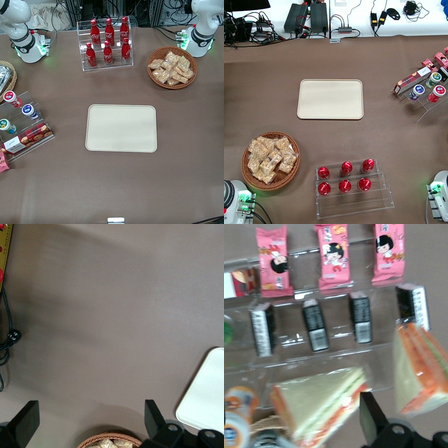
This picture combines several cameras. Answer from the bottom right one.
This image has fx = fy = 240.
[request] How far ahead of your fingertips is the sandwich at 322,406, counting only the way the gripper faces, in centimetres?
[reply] 13.4 centimetres.
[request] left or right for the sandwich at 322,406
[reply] Right.
